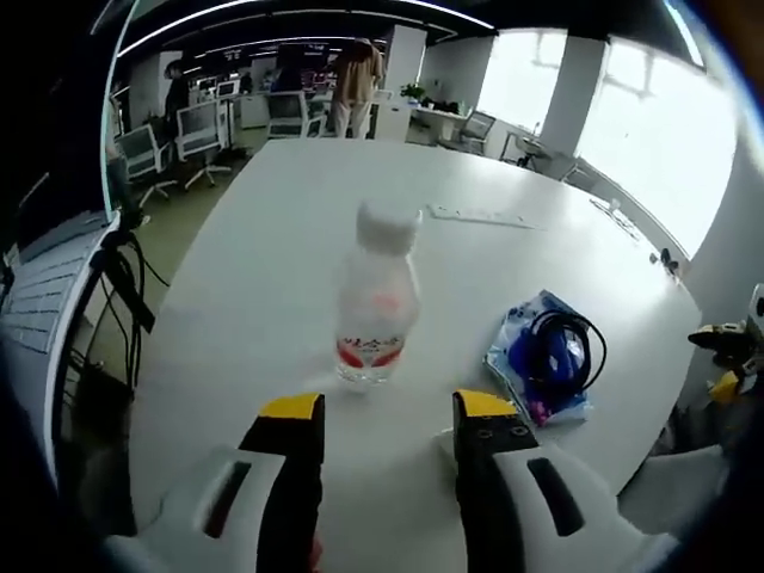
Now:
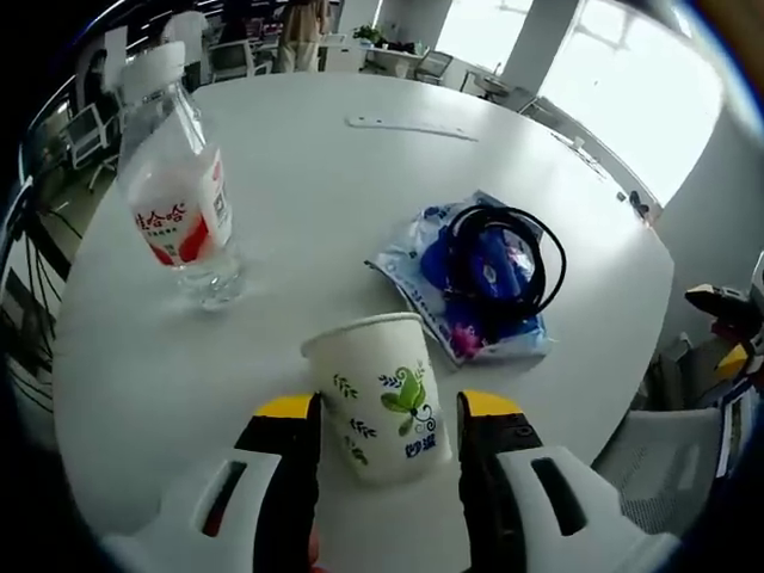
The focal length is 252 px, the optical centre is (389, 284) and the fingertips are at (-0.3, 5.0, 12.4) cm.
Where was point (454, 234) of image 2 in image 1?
[533, 335]
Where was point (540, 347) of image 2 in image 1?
[583, 414]
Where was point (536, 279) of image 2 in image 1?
[584, 367]
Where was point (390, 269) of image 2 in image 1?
[496, 365]
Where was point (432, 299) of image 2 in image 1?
[517, 384]
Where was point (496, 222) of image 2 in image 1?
[561, 324]
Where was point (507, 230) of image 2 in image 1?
[567, 330]
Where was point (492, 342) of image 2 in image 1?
[554, 412]
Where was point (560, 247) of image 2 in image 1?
[601, 338]
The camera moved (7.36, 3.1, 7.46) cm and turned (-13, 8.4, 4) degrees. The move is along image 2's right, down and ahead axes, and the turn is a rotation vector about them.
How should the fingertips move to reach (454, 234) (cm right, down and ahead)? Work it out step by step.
In image 1: (533, 335)
Lens distortion: too large to triangulate
Estimated depth ≈ 20.6 cm
Right of the camera ≈ 5.5 cm
Down from the camera ≈ -4.2 cm
Offset = (right, down, depth) − fingertips = (5.5, -4.2, 20.6) − (-0.3, 5.0, 12.4) = (5.8, -9.2, 8.2) cm
Between the fingers? no
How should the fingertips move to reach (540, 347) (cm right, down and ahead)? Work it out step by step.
In image 1: (583, 414)
Lens distortion: too large to triangulate
Estimated depth ≈ 18.3 cm
Right of the camera ≈ 12.9 cm
Down from the camera ≈ 5.4 cm
Offset = (right, down, depth) − fingertips = (12.9, 5.4, 18.3) − (-0.3, 5.0, 12.4) = (13.2, 0.4, 5.9) cm
Between the fingers? no
